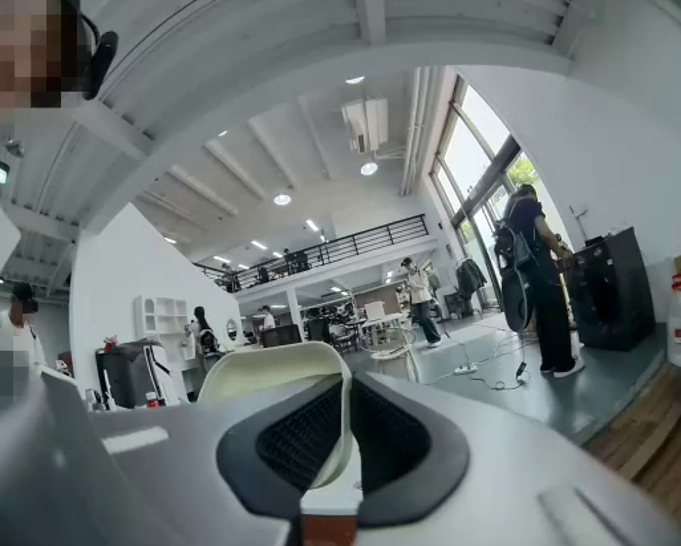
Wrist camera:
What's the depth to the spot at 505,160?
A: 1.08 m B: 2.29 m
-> B
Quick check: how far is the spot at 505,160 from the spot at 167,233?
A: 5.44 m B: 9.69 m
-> B
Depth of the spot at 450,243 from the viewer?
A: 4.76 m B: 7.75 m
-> A
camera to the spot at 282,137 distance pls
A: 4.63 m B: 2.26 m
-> A
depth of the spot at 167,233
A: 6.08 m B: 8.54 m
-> A
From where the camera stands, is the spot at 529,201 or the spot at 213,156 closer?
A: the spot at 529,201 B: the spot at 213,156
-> A
